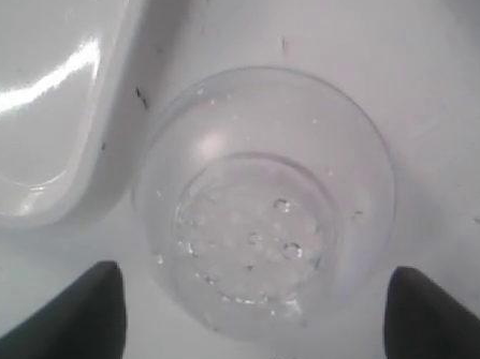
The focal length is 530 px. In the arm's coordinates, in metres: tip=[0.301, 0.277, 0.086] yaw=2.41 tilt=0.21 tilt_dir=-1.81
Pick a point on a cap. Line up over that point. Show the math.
Cap: pixel (266, 202)
Spot straight below the gripper: (269, 243)
Offset right in the picture ≈ -0.002 m
Offset up in the picture ≈ 0.014 m
Picture right, in the arm's axes = (cos(yaw), sin(yaw)) = (cos(2.41), sin(2.41)) = (-0.744, 0.668)
Picture up, in the arm's axes = (-sin(yaw), cos(yaw)) = (-0.668, -0.744)
Move = offset right × picture right + offset up × picture up = -0.002 × (-0.744, 0.668) + 0.014 × (-0.668, -0.744) = (-0.008, -0.012) m
Target = tip + move = (0.301, 0.277) + (-0.008, -0.012) = (0.293, 0.265) m
Length of the move = √((-0.008)² + (-0.012)²) = 0.014 m
Lined up to begin with (within 0.02 m)? 0.014 < 0.02, so yes
